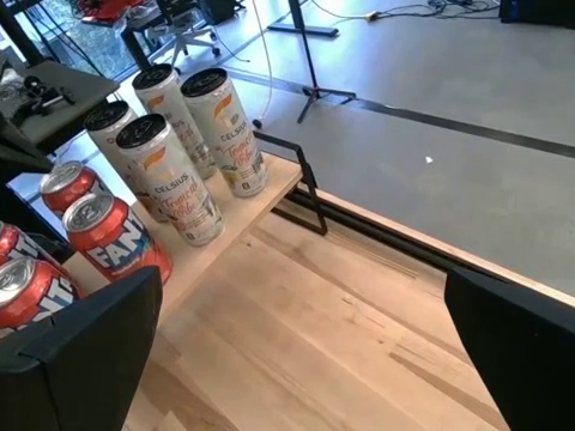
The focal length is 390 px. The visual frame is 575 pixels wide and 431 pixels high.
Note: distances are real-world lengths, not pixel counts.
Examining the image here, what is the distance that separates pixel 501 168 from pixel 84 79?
1665 mm

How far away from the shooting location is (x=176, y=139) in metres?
0.388

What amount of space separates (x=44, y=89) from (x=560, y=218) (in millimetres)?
1776

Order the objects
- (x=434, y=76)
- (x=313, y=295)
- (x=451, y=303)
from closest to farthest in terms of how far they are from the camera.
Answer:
(x=451, y=303)
(x=313, y=295)
(x=434, y=76)

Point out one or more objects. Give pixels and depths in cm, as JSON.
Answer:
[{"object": "shelf", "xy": [244, 210], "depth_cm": 49.4}]

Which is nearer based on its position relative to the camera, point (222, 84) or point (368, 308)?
point (222, 84)

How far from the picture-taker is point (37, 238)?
534 mm

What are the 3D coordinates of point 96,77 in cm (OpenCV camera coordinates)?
(-49.7, -35.9, 98.8)

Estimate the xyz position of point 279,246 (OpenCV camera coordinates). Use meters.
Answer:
(-0.013, 0.050, 0.634)

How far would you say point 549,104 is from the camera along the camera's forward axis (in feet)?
6.315

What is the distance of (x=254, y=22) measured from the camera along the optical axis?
3.675 m

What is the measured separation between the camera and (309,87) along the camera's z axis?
263.8cm

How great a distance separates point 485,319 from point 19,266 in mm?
375

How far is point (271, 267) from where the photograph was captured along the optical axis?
24.00 inches

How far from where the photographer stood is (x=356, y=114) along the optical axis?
7.577 ft

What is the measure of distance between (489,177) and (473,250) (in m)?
0.409

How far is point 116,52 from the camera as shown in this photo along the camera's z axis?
9.797ft

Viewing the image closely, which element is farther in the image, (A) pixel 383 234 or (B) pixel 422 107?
(B) pixel 422 107
